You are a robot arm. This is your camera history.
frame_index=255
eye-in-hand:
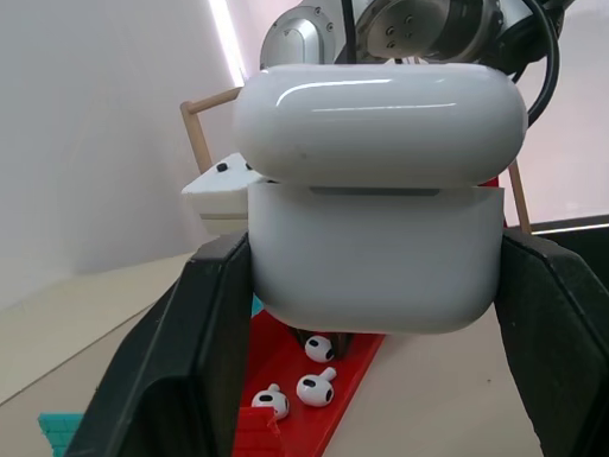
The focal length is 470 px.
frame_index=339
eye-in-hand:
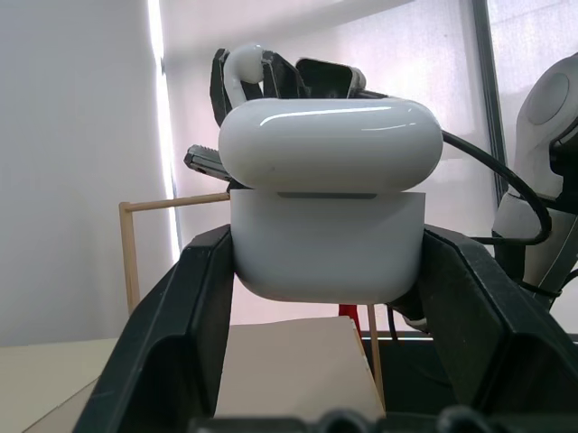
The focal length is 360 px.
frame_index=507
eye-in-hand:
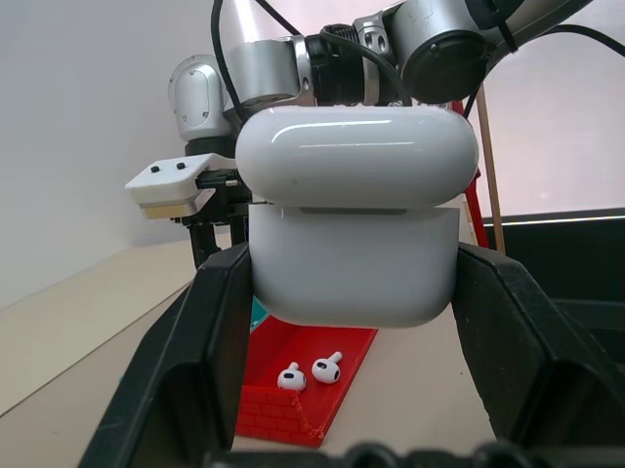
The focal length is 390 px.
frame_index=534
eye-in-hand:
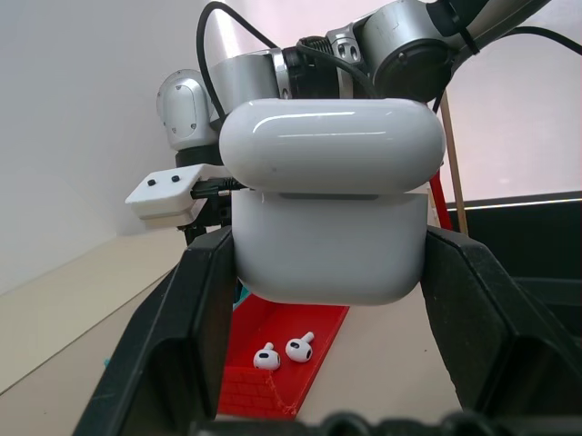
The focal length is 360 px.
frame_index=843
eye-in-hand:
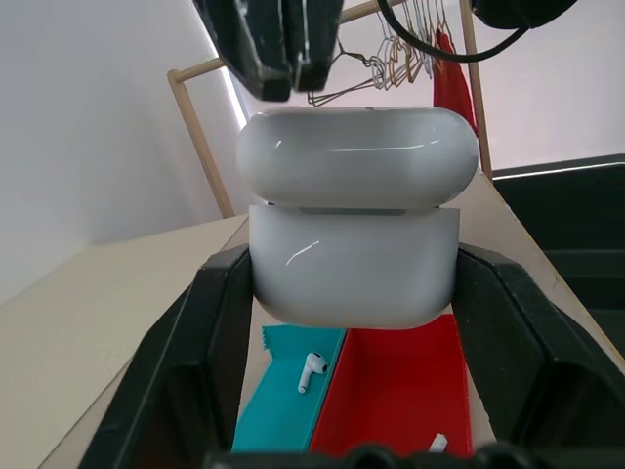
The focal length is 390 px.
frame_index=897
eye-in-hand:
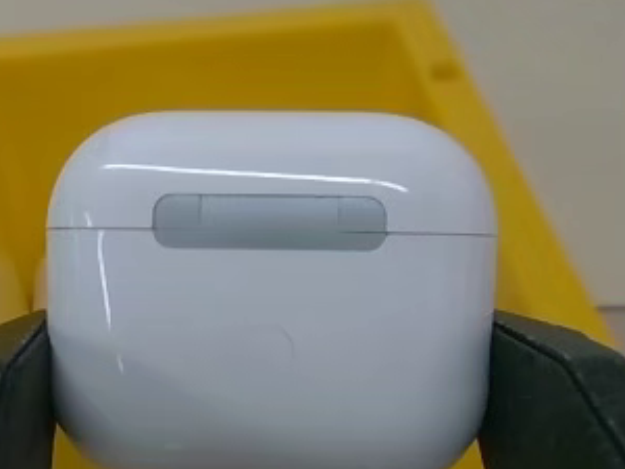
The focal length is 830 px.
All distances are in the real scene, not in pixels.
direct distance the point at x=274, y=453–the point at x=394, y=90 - 12.7 centimetres
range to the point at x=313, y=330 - 8.9 centimetres
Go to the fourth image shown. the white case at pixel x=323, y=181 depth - 7.9 centimetres
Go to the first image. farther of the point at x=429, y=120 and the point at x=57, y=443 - the point at x=57, y=443
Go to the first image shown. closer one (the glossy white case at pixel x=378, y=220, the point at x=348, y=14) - the glossy white case at pixel x=378, y=220
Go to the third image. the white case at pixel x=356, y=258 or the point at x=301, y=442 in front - the white case at pixel x=356, y=258
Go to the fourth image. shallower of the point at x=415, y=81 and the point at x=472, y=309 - the point at x=472, y=309
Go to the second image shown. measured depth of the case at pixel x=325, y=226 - 8.7 centimetres
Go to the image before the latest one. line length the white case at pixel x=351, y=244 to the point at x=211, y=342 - 3.8 centimetres
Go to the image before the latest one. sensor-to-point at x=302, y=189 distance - 8.0 centimetres
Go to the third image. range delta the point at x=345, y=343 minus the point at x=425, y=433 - 10.0 centimetres
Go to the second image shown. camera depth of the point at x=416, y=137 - 7.3 centimetres
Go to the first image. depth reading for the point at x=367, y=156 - 7.5 centimetres
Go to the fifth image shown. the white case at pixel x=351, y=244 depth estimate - 8.7 centimetres
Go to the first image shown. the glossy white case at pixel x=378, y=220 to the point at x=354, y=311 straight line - 1.8 centimetres
